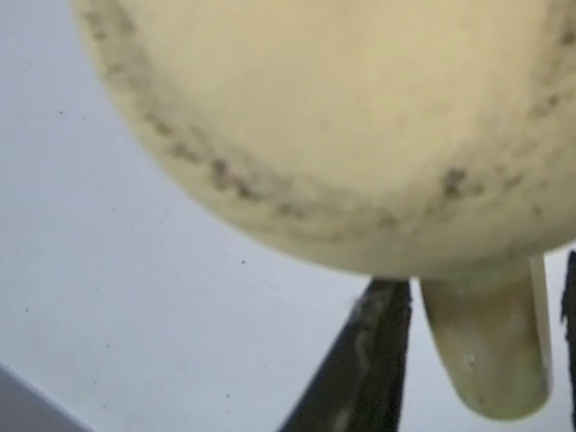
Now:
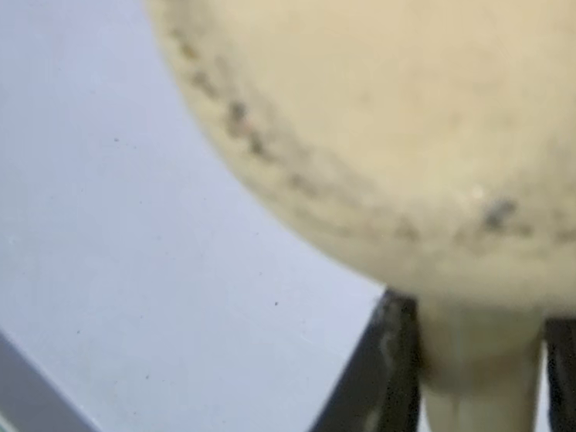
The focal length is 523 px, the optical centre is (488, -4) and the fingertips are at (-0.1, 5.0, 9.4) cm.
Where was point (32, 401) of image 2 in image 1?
out of view
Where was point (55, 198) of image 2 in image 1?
out of view
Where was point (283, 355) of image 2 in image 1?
[252, 311]
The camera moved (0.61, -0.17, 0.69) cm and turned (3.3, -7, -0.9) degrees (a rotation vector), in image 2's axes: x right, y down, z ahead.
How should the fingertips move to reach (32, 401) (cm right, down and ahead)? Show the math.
Same point in image 1: out of view, so can't triangulate
Estimated depth ≈ 17.2 cm
Right of the camera ≈ -15.1 cm
Down from the camera ≈ 12.5 cm
From the fingertips = (right, down, depth) − fingertips = (-15.1, 12.5, 17.2) − (-0.1, 5.0, 9.4) = (-15.0, 7.5, 7.8) cm
Between the fingers? no
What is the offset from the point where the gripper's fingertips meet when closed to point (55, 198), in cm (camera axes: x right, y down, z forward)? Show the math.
Same point in image 1: out of view, so can't triangulate
Estimated depth ≈ 17.1 cm
Right of the camera ≈ -14.2 cm
Down from the camera ≈ 6.2 cm
From the fingertips = (right, down, depth) − fingertips = (-14.2, 6.2, 17.1) − (-0.1, 5.0, 9.4) = (-14.1, 1.2, 7.7) cm
Between the fingers? no
